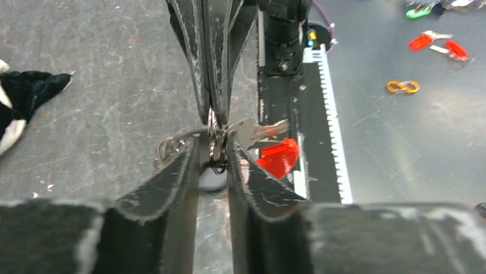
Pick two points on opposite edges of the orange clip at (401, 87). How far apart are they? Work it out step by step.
Actual size: about 5.5 cm
Edges: (386, 87), (419, 87)
Size in the image = 419 - 386 = 33 px
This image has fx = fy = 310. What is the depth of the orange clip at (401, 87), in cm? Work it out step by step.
Distance = focal length * actual size / size in the image = 310 * 5.5 / 33 = 51.7 cm
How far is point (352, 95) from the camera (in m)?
0.533
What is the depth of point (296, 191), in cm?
44.8
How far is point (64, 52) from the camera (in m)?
0.652
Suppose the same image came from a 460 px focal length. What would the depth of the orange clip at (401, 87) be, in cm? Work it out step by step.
Distance = focal length * actual size / size in the image = 460 * 5.5 / 33 = 76.7 cm
